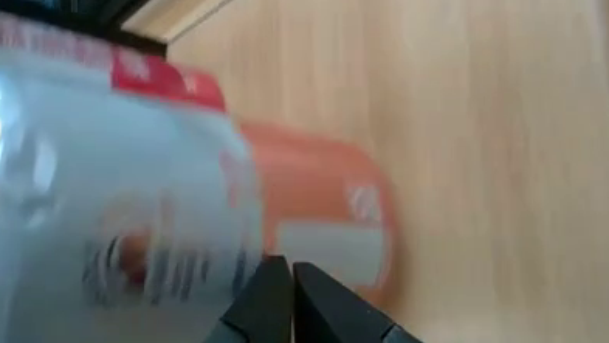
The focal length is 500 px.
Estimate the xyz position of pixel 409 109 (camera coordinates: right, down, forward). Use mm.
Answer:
(31, -18, 155)

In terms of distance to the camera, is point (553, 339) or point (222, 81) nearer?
point (553, 339)

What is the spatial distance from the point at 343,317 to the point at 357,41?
0.383 feet

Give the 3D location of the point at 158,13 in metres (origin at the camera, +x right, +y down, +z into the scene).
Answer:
(-0.113, -0.122, 0.382)

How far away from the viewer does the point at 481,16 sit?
143 mm

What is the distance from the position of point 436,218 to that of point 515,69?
0.044 meters

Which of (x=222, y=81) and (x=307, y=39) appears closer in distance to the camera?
(x=307, y=39)

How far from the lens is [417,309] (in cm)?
14.6

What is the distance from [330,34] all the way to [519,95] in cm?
7.3

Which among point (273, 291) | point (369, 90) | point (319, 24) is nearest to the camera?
point (273, 291)

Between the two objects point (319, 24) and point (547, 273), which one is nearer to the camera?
point (547, 273)

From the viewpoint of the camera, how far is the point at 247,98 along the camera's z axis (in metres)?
0.213

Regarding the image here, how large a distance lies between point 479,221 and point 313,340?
2.85 inches

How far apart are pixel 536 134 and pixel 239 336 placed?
0.094 m

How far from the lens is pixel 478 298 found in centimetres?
13.4

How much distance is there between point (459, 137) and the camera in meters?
0.143

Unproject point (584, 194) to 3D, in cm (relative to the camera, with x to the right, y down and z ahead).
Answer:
(6.3, 0.5, 12.0)

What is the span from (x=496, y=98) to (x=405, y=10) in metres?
0.043

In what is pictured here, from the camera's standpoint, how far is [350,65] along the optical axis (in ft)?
0.569

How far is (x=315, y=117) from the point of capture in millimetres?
183

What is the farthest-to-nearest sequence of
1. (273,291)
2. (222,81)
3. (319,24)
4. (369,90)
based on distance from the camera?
(222,81) > (319,24) > (369,90) > (273,291)

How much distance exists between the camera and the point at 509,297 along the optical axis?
0.128 metres

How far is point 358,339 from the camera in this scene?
0.070m
